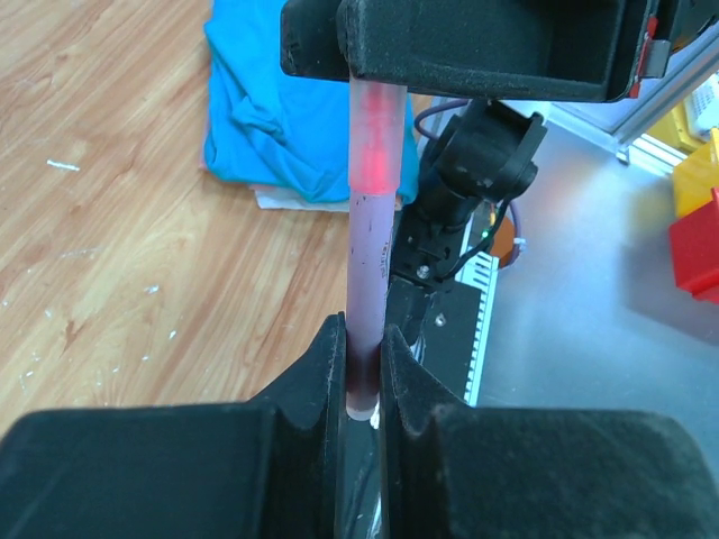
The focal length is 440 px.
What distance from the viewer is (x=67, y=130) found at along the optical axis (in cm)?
40.1

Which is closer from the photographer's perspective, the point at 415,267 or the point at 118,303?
the point at 118,303

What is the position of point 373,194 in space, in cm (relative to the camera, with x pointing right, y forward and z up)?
(0.2, 9.9, 1.8)

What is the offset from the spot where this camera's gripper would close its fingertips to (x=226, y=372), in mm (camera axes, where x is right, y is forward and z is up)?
(-111, 200, -60)

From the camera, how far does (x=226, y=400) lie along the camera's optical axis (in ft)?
1.114

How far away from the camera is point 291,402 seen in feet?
0.261

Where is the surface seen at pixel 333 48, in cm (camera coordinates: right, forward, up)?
(-0.7, 8.6, 4.4)

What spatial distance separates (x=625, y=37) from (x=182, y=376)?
0.339 metres

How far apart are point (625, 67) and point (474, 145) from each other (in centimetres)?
25.3

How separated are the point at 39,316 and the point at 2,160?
0.494 ft

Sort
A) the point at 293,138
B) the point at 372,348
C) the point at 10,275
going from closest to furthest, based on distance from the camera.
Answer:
the point at 372,348, the point at 10,275, the point at 293,138

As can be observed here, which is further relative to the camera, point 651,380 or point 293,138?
point 651,380

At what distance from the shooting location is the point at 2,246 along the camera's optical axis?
340mm

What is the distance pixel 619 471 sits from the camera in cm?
3.1

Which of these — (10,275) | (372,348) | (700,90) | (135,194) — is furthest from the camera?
(700,90)

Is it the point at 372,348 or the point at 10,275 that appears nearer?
the point at 372,348

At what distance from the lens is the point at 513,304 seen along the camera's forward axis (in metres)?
0.468

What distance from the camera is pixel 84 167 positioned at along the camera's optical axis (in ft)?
1.277

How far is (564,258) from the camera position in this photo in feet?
1.713

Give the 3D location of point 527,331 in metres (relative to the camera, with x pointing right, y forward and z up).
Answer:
(0.168, 0.456, -0.061)

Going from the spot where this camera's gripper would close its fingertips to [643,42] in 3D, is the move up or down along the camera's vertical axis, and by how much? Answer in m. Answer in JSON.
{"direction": "up", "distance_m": 0.075}

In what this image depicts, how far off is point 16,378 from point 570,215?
588 millimetres

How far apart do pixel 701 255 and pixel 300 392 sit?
24.33 inches

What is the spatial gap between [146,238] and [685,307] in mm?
623

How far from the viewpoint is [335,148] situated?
449 mm

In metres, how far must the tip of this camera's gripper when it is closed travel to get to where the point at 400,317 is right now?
0.274

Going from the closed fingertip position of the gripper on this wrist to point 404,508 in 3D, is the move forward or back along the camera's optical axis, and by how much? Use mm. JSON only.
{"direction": "back", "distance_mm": 89}
